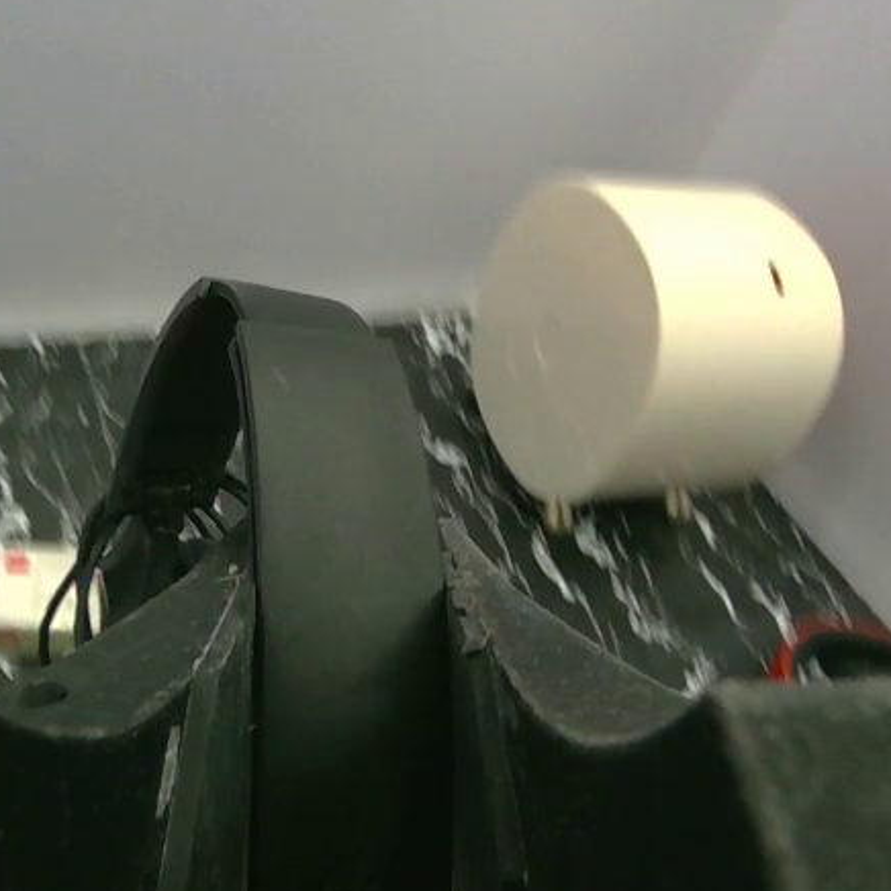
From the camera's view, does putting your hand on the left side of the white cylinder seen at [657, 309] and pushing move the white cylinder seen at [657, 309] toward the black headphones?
no
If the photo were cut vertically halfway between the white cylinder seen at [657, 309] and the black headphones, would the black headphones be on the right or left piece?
left
